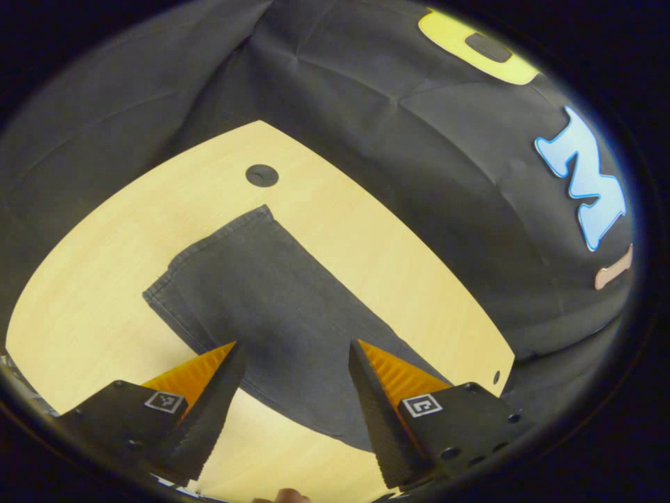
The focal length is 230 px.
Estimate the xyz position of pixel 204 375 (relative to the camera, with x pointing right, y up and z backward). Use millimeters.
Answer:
(-63, -72, -82)

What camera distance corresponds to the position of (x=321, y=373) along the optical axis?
0.799ft

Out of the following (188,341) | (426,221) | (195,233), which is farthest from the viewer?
(426,221)

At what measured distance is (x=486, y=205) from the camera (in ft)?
1.48

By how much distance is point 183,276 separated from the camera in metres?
0.21

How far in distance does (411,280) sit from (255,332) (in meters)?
0.29

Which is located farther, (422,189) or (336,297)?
(422,189)

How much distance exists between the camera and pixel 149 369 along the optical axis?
14.7 cm

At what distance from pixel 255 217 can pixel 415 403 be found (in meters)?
0.30

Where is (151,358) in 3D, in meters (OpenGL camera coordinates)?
(-0.196, -0.137, -0.156)

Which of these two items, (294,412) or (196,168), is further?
(196,168)

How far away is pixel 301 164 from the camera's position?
0.40m

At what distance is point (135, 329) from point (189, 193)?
0.23 metres

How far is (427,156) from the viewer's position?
17.75 inches

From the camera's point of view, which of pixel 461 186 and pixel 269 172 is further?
pixel 461 186

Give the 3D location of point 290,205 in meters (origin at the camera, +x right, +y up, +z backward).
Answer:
(-0.069, 0.085, -0.343)

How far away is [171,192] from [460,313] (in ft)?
1.99

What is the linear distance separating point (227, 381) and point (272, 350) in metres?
0.15

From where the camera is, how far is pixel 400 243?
0.42 meters

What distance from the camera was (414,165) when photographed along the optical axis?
0.48m

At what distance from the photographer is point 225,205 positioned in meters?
0.29

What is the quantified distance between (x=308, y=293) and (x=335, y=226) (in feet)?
0.45

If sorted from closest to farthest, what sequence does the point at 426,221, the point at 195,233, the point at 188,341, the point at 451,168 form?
the point at 188,341 < the point at 195,233 < the point at 451,168 < the point at 426,221
